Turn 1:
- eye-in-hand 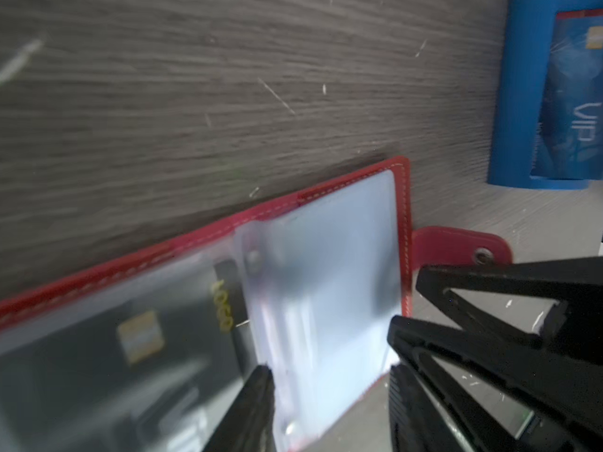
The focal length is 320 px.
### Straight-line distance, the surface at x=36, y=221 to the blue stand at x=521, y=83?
The distance is about 9 in.

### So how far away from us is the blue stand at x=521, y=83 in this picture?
Roughly 7 in.

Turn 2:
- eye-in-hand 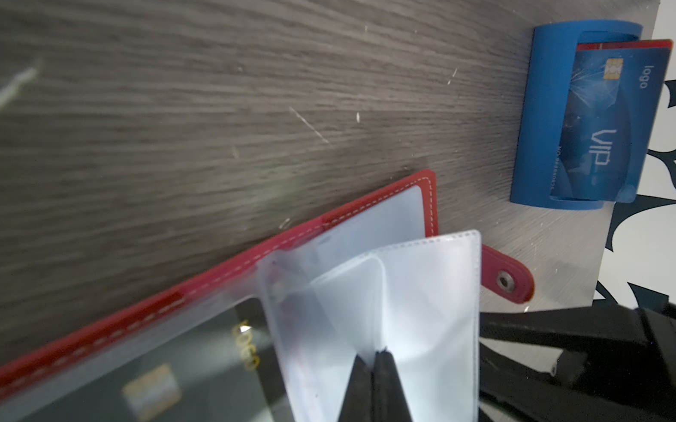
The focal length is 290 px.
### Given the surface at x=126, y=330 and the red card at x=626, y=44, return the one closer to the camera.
The surface at x=126, y=330, by the look of it.

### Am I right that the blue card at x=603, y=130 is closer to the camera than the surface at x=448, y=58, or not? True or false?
False.

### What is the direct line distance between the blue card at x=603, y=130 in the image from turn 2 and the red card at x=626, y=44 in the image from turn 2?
My estimate is 2 in.

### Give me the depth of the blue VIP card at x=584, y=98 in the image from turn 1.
Close to 6 in.

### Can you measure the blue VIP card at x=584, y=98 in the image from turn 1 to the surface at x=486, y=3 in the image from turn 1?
About 3 in apart.

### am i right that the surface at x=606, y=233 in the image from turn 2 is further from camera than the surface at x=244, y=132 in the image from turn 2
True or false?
True.

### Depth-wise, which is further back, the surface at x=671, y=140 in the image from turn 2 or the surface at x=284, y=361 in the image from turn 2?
That would be the surface at x=671, y=140 in the image from turn 2.

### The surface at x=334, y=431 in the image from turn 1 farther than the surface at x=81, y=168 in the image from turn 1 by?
Something like 3 in.

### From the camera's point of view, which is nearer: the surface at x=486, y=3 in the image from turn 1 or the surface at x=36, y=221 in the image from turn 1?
I'd say the surface at x=36, y=221 in the image from turn 1.

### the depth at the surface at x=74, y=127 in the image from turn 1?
The camera is 3 in from the surface at x=74, y=127 in the image from turn 1.

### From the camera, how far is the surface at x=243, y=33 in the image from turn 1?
I'd estimate 3 in.

